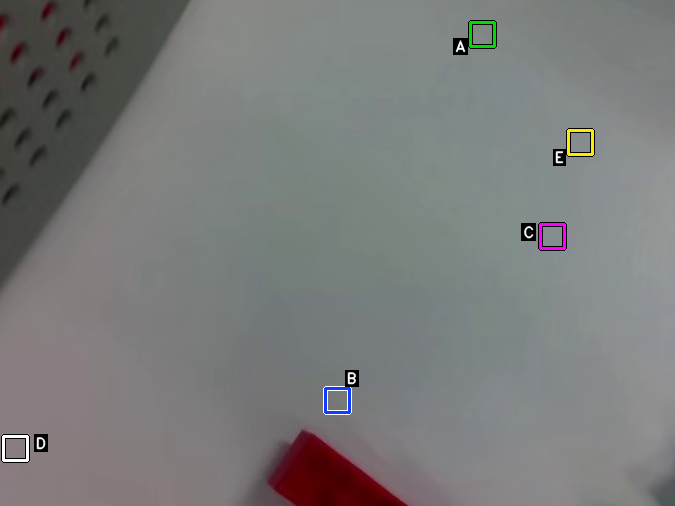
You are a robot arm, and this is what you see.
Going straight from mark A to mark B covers 11.4 cm.
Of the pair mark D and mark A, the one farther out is mark A.
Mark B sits 21.2 cm from the camera.
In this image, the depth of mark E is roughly 23.4 cm.
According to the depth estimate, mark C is 22.7 cm from the camera.
